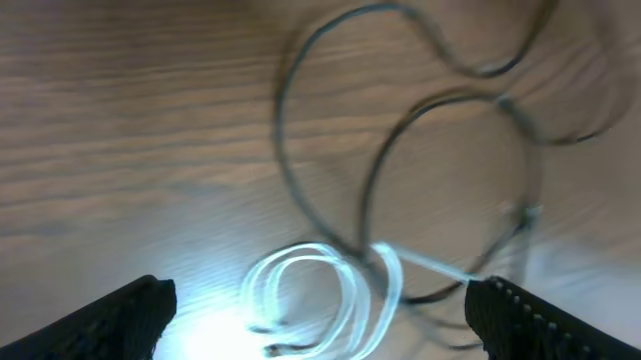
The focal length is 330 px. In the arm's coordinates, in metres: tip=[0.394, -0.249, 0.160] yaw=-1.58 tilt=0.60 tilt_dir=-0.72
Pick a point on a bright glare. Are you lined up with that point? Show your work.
Bright glare: at (205, 335)
Spot straight below the gripper: (232, 221)
Error right in the image: about -0.019 m
Error up in the image: about -0.086 m
Image right, in the arm's axes = (cos(yaw), sin(yaw)) = (cos(-1.58), sin(-1.58)) = (-0.009, -1.000)
Image up, in the arm's axes = (-sin(yaw), cos(yaw)) = (1.000, -0.009)
Move = error right * image right + error up * image up = -0.019 * (-0.009, -1.000) + (-0.086) * (1.000, -0.009) = (-0.086, 0.020) m
Target = tip + move = (0.394, -0.249) + (-0.086, 0.020) = (0.308, -0.229) m
Length of the move = sqrt((-0.086)^2 + 0.020^2) = 0.088 m
Lined up (within 0.02 m)? 0.088 >= 0.02, so no
